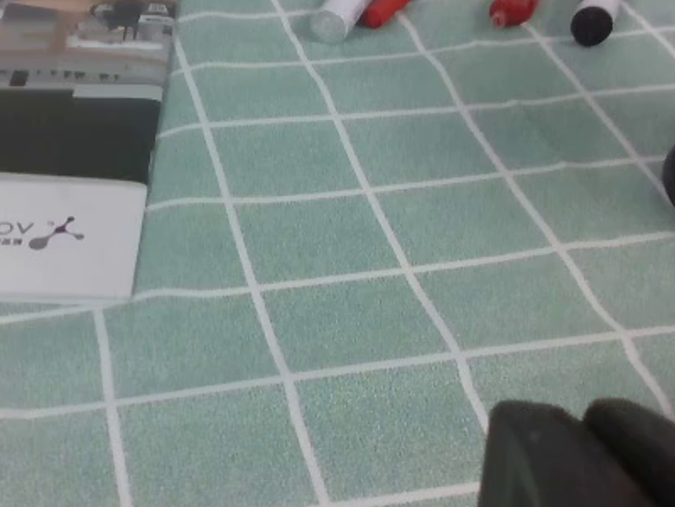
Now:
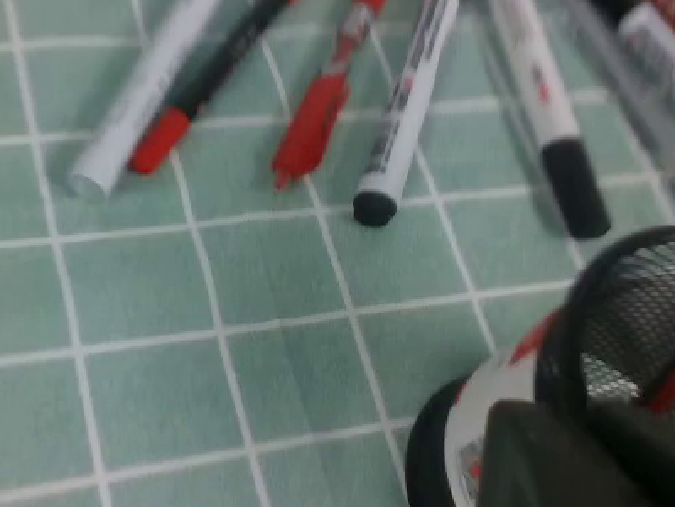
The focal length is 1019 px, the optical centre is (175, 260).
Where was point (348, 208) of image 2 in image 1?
[567, 38]
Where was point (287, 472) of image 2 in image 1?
[544, 186]
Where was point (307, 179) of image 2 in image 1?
[525, 25]
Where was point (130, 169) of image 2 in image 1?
[365, 22]
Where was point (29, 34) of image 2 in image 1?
out of view
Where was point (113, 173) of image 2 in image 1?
[351, 14]
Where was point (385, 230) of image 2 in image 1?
[606, 47]
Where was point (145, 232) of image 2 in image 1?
[384, 55]
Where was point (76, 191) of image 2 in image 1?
[320, 39]
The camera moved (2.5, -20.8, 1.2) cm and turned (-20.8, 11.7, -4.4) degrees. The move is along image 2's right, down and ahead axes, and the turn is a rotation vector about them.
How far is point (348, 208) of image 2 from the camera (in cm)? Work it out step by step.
Match in image 1: (567, 38)
Lens distortion: small
With the camera's turn undone = (567, 38) rotated by (20.8, -11.7, 4.4) degrees = (413, -347)
Parallax in y = -347 - 208 = -555 px
Pixels from centre = -347 - 260 = -607 px
Depth = (focal length * move down - pixels from centre * move ahead) / parallax = (1019 * (-20.8) - (-607) * 1.2) / (-555) = (-21195.2 - (-728.4)) / (-555) = -20466.8 / (-555) = 36.9 cm
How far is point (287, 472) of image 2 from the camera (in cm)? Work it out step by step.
Match in image 1: (544, 186)
Lens distortion: small
With the camera's turn undone = (544, 186) rotated by (20.8, -11.7, 4.4) degrees = (362, -177)
Parallax in y = -177 - 472 = -649 px
Pixels from centre = -177 - 260 = -437 px
Depth = (focal length * move down - pixels from centre * move ahead) / parallax = (1019 * (-20.8) - (-437) * 1.2) / (-649) = (-21195.2 - (-524.4)) / (-649) = -20670.8 / (-649) = 31.9 cm
